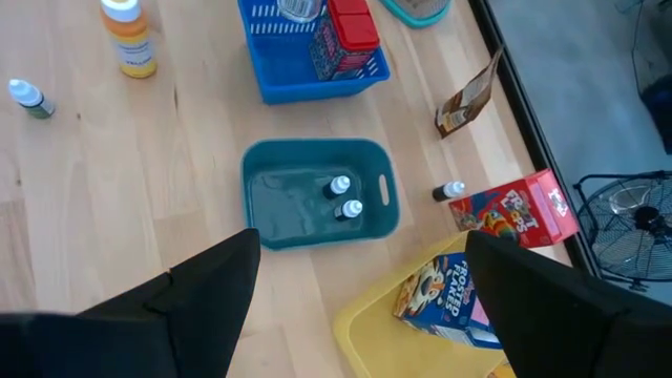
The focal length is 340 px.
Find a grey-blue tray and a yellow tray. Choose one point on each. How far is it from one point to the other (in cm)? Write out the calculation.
Grey-blue tray: pixel (275, 236), depth ≈ 35.7 cm
Yellow tray: pixel (361, 326), depth ≈ 36.9 cm
Gap in the image plane ≈ 13.4 cm
Depth gap = 36.9 - 35.7 = 1.2 cm
Straight-line distance = √(gap in the image plane² + depth gap²) = √(13.4² + 1.2²) = 13.5 cm
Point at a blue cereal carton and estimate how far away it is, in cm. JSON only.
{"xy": [439, 289], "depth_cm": 32.9}
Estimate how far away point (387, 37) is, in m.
0.487
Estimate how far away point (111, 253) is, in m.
0.306
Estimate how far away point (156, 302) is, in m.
0.061
